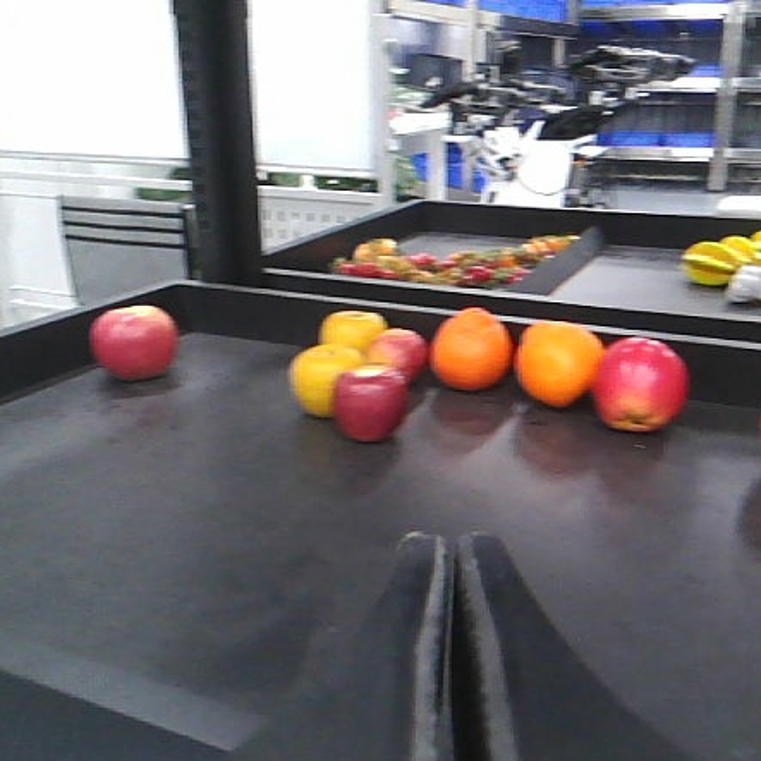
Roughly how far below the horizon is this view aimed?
21°.
